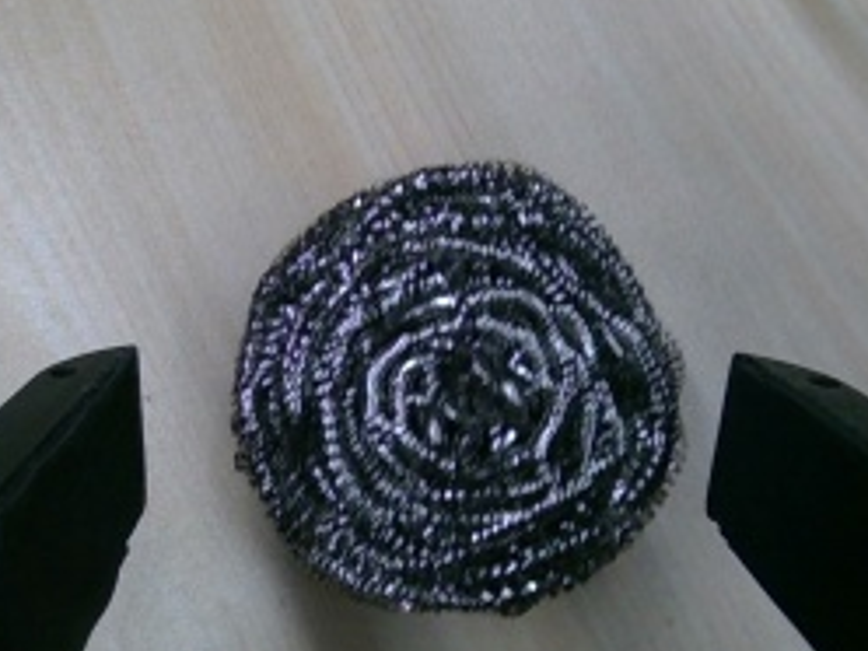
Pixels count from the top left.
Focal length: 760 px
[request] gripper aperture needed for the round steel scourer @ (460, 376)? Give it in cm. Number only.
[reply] 5.4
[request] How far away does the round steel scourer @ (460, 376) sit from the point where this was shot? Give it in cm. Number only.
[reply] 9.1
